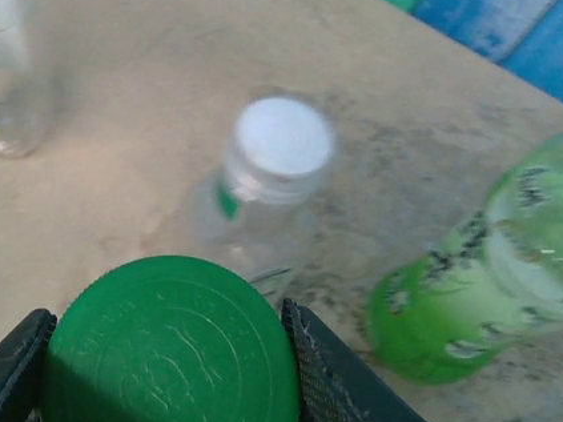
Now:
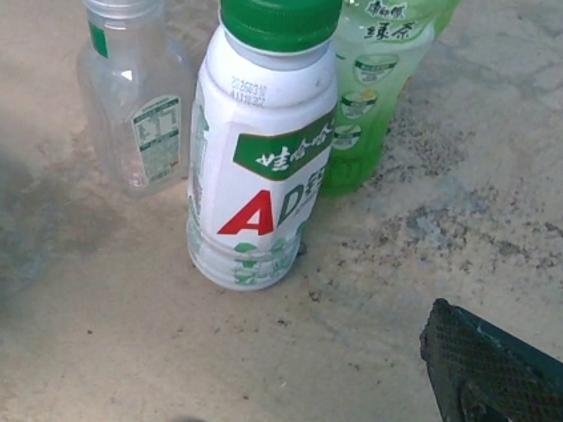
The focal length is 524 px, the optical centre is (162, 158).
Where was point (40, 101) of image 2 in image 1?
[111, 184]
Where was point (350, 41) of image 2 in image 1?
[535, 294]
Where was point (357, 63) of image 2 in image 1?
[530, 309]
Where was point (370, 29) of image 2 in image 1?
out of view
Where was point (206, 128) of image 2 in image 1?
hidden
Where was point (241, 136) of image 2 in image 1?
out of view
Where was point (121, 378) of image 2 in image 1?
out of view
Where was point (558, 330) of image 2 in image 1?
out of view
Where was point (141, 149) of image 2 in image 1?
hidden
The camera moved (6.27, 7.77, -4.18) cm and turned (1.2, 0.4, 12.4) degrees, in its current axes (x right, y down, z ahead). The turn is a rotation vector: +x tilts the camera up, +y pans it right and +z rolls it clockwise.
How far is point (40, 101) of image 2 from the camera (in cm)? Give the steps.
Same point in image 1: (111, 184)
Lens distortion: small
With the camera's turn undone = (111, 184) rotated by (-1.2, -0.4, -12.4) degrees = (115, 206)
Parallax in y = 206 - 101 = 105 px
Pixels from centre = 206 - 158 = 48 px
Depth = (focal length · move down - pixels from centre · move ahead) / parallax = (524 · 7.77 - 48 · (-4.18)) / 105 = (4071.48 - (-200.64)) / 105 = 4272.12 / 105 = 40.7 cm
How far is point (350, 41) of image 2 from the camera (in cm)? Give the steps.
Same point in image 1: (535, 294)
Lens distortion: small
With the camera's turn undone = (535, 294) rotated by (-1.2, -0.4, -12.4) degrees = (553, 222)
Parallax in x = 553 - 350 = 203 px
Pixels from centre = 553 - 162 = 391 px
Depth = (focal length · move right - pixels from centre · move ahead) / parallax = (524 · 6.27 - 391 · (-4.18)) / 203 = (3285.48 - (-1634.38)) / 203 = 4919.86 / 203 = 24.2 cm
